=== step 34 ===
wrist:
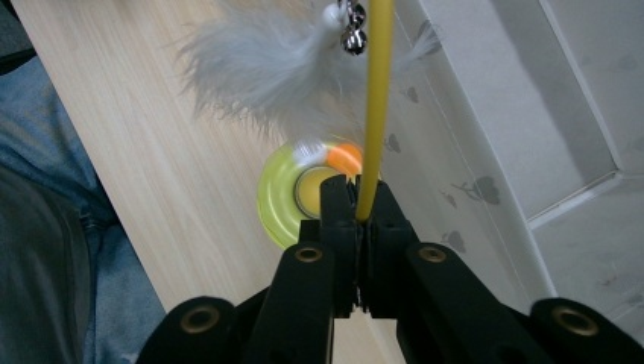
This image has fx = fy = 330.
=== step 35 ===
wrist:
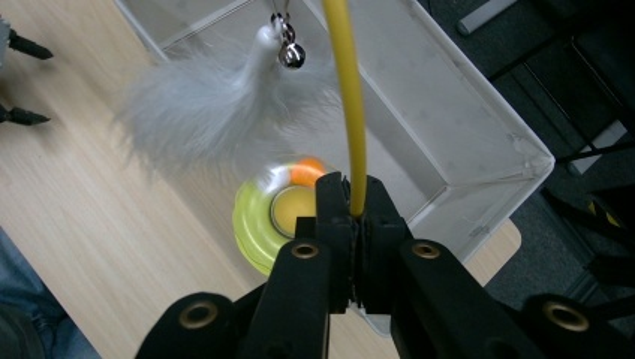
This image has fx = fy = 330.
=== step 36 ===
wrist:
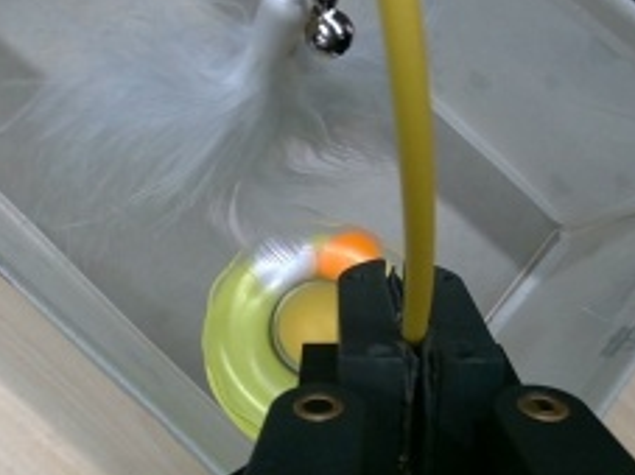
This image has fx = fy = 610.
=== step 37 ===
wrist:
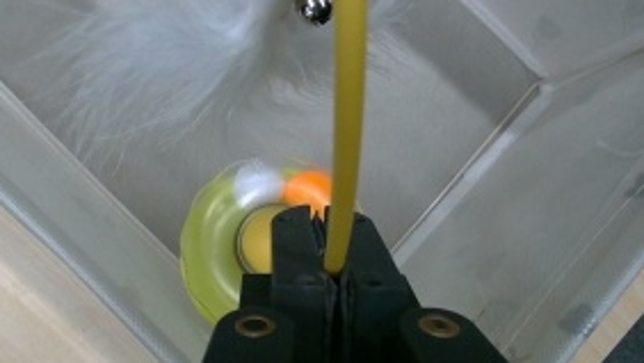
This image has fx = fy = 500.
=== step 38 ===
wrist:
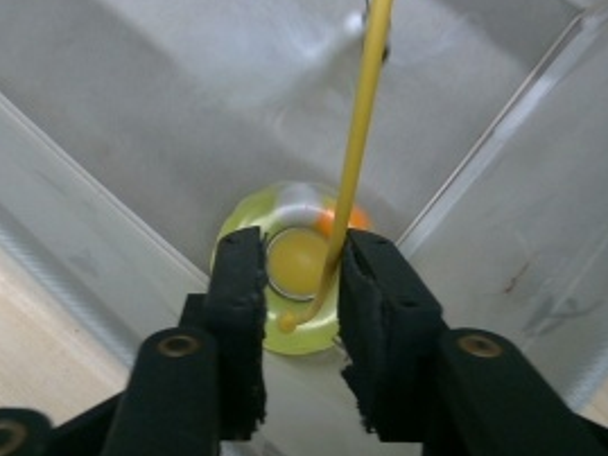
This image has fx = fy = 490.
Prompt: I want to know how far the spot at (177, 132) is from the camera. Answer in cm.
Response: 29.9 cm

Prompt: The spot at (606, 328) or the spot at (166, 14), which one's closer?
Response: the spot at (606, 328)

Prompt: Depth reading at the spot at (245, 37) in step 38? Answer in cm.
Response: 30.3 cm

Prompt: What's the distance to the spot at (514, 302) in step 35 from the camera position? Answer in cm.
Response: 120.2 cm

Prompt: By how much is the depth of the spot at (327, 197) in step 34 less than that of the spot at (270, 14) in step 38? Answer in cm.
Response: 20.2 cm

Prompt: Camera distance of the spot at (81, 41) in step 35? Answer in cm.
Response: 48.7 cm

